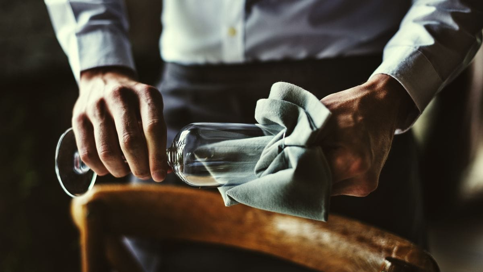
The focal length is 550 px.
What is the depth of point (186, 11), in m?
0.802
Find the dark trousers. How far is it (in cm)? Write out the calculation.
Position in the image: (241, 104)
Edge pixels: (164, 73), (420, 201)
Apparent size = sqrt((420 - 164)^2 + (201 - 73)^2) = 286 px
Real size: about 41.0 cm
Depth = focal length * real size / apparent size = 550 * 41.0 / 286 = 78.8 cm
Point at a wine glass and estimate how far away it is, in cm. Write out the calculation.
Position in the image: (185, 155)
Edge pixels: (55, 169), (279, 130)
Apparent size = sqrt((279 - 55)^2 + (169 - 130)^2) = 227 px
Real size: about 21.4 cm
Depth = focal length * real size / apparent size = 550 * 21.4 / 227 = 51.9 cm
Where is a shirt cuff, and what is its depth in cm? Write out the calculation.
Position in the image: (411, 77)
Edge pixels: (397, 46), (423, 109)
Apparent size = sqrt((423 - 397)^2 + (109 - 46)^2) = 68 px
Real size: about 7.1 cm
Depth = focal length * real size / apparent size = 550 * 7.1 / 68 = 57.4 cm
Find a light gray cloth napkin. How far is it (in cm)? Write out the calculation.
Position in the image: (283, 158)
Edge pixels: (275, 211), (296, 86)
Apparent size = sqrt((296 - 275)^2 + (211 - 86)^2) = 127 px
Real size: about 10.8 cm
Depth = focal length * real size / apparent size = 550 * 10.8 / 127 = 46.8 cm
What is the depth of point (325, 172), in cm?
45.2
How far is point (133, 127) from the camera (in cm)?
53.0
